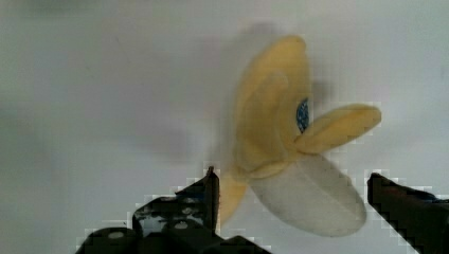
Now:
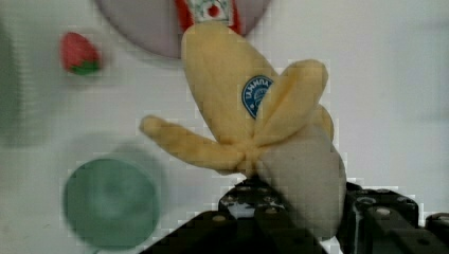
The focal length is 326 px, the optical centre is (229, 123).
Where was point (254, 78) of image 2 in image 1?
moved
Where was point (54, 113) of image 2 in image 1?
out of view
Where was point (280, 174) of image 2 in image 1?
moved
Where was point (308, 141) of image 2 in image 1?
moved
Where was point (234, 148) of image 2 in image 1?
moved
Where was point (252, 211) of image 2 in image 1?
on the gripper
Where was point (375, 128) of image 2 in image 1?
out of view
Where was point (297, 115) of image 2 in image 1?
moved
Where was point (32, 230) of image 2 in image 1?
out of view
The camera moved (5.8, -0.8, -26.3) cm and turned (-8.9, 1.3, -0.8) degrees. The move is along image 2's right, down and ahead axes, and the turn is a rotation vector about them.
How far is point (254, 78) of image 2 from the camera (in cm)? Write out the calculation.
In image 1: it moved, so can't triangulate
Depth by eye: about 17.2 cm
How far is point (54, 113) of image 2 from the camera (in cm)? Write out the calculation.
In image 1: out of view, so can't triangulate
Depth by eye: about 45.4 cm
